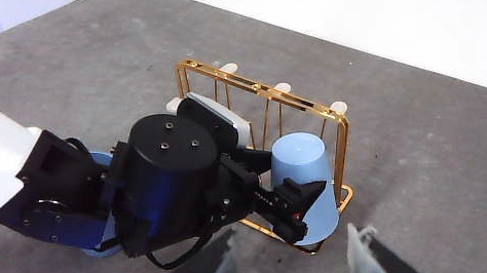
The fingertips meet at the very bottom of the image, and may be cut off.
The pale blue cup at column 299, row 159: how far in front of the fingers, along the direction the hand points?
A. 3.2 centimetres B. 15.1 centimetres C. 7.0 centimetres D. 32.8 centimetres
D
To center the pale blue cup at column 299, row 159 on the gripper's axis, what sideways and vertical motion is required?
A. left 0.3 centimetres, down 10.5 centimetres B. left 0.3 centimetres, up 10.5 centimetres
A
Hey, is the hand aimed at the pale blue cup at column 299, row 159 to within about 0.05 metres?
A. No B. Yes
A
